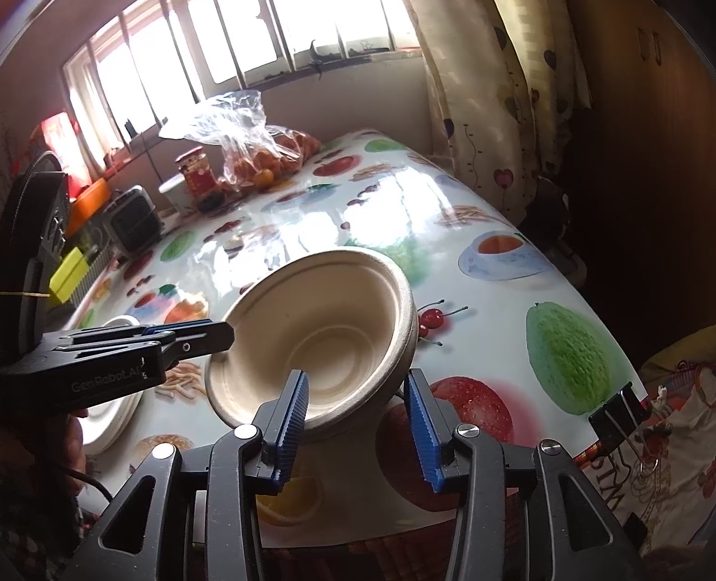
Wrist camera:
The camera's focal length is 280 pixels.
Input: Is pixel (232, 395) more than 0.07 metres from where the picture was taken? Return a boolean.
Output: True
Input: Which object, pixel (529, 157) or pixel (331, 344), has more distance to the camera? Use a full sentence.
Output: Of pixel (529, 157) and pixel (331, 344), the one farther from the camera is pixel (529, 157).
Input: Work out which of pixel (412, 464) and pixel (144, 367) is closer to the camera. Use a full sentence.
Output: For pixel (412, 464) versus pixel (144, 367), closer to the camera is pixel (144, 367).
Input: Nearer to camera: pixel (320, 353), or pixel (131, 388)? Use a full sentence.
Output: Of pixel (320, 353) and pixel (131, 388), the lower depth value goes to pixel (131, 388).
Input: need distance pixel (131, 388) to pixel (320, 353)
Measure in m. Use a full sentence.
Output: Measured point to point, pixel (131, 388) and pixel (320, 353) are 0.122 metres apart.
